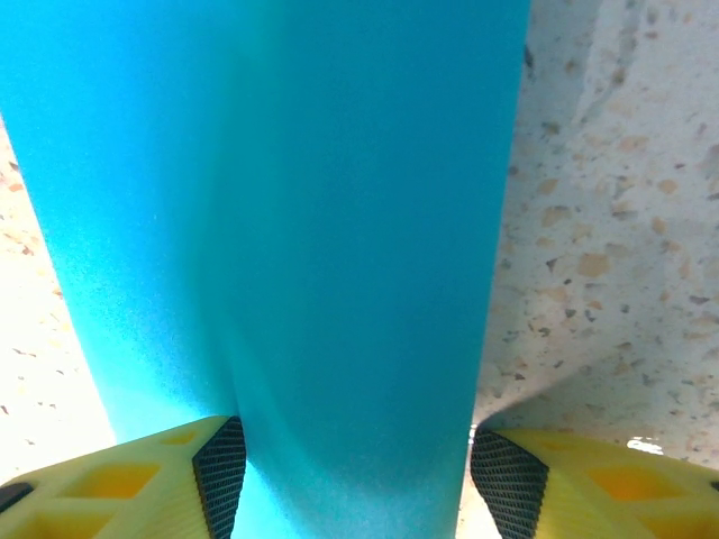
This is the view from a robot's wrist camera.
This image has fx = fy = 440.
With respect to the gripper tips, the lateral displacement of the paper at column 281, row 225 is 1.4 centimetres left.
Seen from the camera, the paper at column 281, row 225 lies at a depth of 7.0 centimetres.
